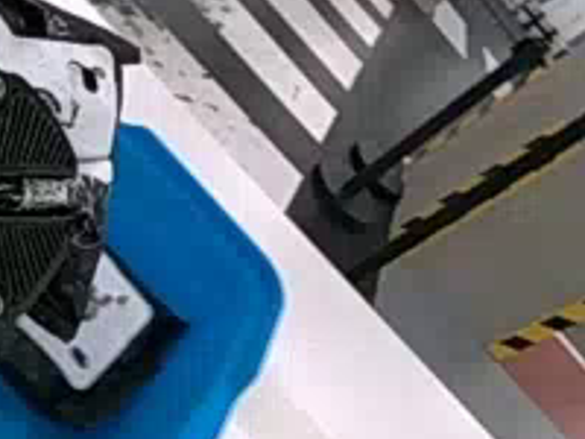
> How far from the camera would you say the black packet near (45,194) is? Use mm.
173 mm
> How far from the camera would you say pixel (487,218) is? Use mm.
2445 mm
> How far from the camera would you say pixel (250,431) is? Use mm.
379 mm
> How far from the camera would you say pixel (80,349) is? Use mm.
282 mm
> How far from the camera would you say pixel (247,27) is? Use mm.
2748 mm
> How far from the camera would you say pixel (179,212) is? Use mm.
328 mm
